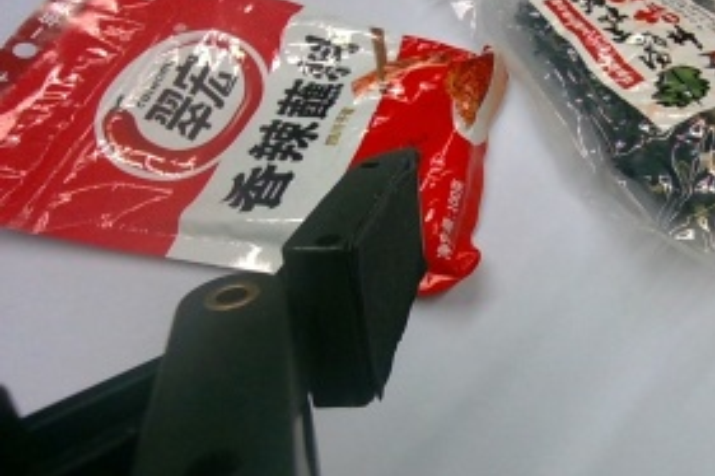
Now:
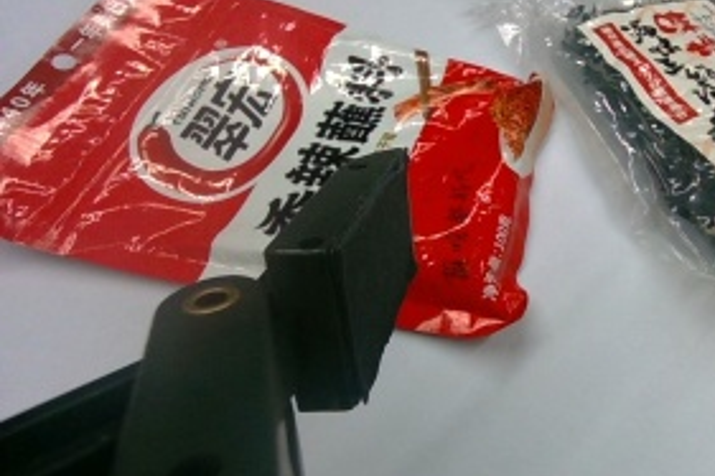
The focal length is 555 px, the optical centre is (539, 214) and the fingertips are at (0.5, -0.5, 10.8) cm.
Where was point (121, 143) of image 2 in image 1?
[87, 127]
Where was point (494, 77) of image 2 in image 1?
[448, 51]
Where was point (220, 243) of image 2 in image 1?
[187, 217]
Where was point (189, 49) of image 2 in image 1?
[149, 34]
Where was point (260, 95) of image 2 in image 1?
[221, 76]
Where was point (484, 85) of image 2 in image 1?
[438, 59]
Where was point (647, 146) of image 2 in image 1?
[594, 110]
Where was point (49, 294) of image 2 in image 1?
[26, 270]
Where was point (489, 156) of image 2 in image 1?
[443, 126]
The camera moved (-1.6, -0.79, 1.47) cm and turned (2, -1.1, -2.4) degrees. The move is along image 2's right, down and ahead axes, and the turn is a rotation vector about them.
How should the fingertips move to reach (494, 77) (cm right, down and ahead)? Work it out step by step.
Same point in image 1: (448, 51)
Lens distortion: small
Without the rotation = (448, 51) rotated by (-2, 1.1, 2.4) degrees = (466, 69)
Disparity in x = 466 - 494 = -28 px
Pixels from centre = 466 - 539 = -73 px
Depth = (focal length × move right - pixels from centre × move ahead) / disparity = (555 × (-1.6) - (-73) × 1.47) / (-28) = (-888 - (-107.31)) / (-28) = -780.69 / (-28) = 27.9 cm
Right of the camera = (x - centre x) × depth / focal length = (494 - 539) × 27.9 / 555 = -2.3 cm
Down from the camera = (y - centre y) × depth / focal length = (77 - 214) × 27.9 / 555 = -6.9 cm
From the fingertips = (right, down, depth) - fingertips = (-2.3, -6.9, 27.9) - (0.5, -0.5, 10.8) = (-2.8, -6.4, 17.1) cm
Is that point where the fingertips would close? no
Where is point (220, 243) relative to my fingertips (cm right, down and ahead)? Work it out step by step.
Same point in image 1: (187, 217)
Lens distortion: small
Without the rotation = (187, 217) rotated by (-2, 1.1, 2.4) degrees = (201, 222)
Disparity in y = 222 - 243 = -21 px
Pixels from centre = 222 - 214 = 8 px
Depth = (focal length × move down - pixels from centre × move ahead) / disparity = (555 × (-0.79) - 8 × 1.47) / (-21) = (-438.45 - 11.76) / (-21) = -450.21 / (-21) = 21.4 cm
Right of the camera = (x - centre x) × depth / focal length = (220 - 539) × 21.4 / 555 = -12.3 cm
Down from the camera = (y - centre y) × depth / focal length = (243 - 214) × 21.4 / 555 = 1.1 cm
From the fingertips = (right, down, depth) - fingertips = (-12.3, 1.1, 21.4) - (0.5, -0.5, 10.8) = (-12.8, 1.6, 10.6) cm
Is that point where the fingertips would close? no
